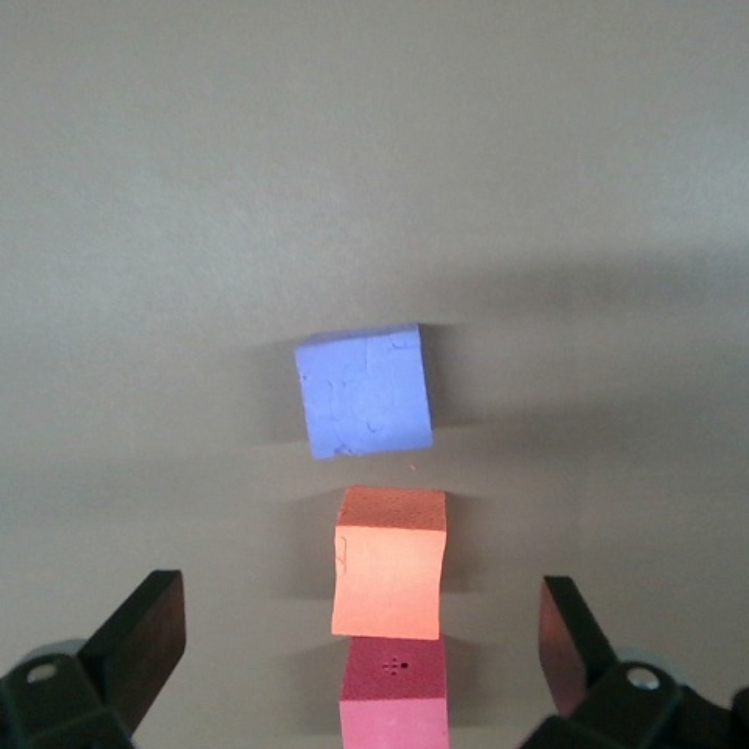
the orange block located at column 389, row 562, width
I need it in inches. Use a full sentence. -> Width-wise, the orange block located at column 389, row 562 comes in at 2.3 in.
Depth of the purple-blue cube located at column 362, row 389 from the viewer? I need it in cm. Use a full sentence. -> The purple-blue cube located at column 362, row 389 sits 30.0 cm from the camera.
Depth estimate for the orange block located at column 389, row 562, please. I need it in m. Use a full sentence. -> The orange block located at column 389, row 562 lies at roughly 0.317 m from the camera.
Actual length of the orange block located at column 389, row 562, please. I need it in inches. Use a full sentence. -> The overall length of the orange block located at column 389, row 562 works out to 3.2 in.
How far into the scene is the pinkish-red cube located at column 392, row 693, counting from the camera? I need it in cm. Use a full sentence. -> The camera is separated from the pinkish-red cube located at column 392, row 693 by 33.8 cm.
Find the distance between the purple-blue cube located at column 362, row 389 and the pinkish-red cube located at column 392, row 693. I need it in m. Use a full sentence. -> The direct distance between the purple-blue cube located at column 362, row 389 and the pinkish-red cube located at column 392, row 693 works out to 0.176 m.
